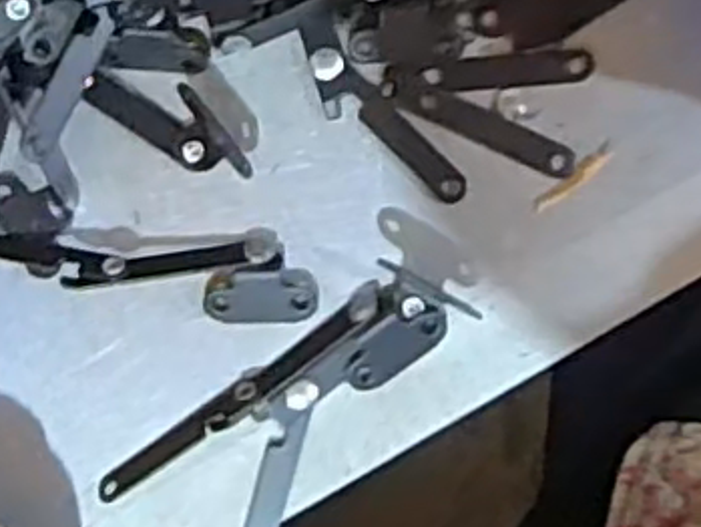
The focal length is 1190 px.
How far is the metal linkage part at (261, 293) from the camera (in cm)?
30.9
